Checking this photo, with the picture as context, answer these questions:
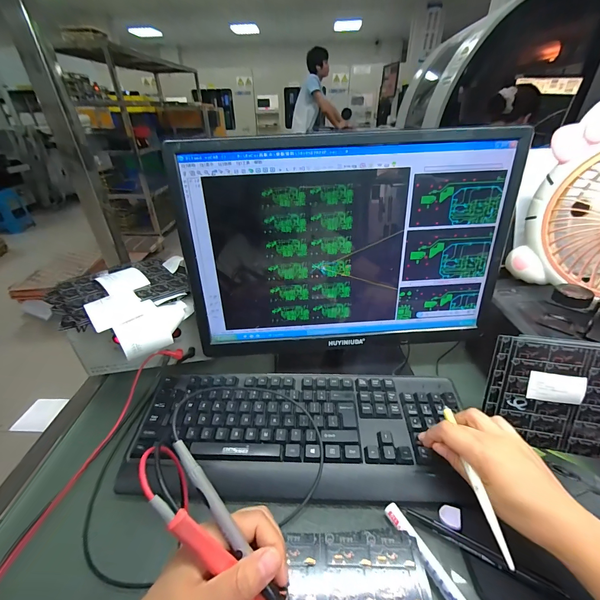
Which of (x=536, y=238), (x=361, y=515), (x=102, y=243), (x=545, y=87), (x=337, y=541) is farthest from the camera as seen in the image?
(x=545, y=87)

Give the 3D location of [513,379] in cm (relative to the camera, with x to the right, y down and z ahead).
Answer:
(27.3, 10.2, 38.0)

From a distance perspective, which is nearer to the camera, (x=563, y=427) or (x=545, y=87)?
(x=563, y=427)

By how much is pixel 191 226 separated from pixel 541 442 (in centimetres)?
53.3

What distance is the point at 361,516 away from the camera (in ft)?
1.090

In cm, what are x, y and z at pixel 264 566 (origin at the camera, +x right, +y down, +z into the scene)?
(-2.4, 17.7, 19.7)

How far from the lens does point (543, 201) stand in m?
0.441

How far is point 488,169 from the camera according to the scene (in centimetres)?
37.1

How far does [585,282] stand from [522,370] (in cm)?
18.1

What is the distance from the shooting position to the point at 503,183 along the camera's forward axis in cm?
38.0

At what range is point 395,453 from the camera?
0.358m

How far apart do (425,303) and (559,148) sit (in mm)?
281

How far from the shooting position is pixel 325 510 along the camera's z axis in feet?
1.111

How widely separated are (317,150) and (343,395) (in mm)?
321

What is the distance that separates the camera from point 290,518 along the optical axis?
1.067 ft

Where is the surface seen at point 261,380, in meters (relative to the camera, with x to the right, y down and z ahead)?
(-0.056, 0.119, 0.438)

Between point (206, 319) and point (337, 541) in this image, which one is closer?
point (337, 541)

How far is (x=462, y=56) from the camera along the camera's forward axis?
182.7 centimetres

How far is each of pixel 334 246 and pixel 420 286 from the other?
0.143 meters

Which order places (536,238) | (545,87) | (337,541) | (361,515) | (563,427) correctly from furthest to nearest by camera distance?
(545,87) > (536,238) > (563,427) > (361,515) > (337,541)

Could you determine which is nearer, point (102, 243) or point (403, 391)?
point (403, 391)

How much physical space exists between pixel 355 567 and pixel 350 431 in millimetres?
141

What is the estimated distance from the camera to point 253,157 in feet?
1.167
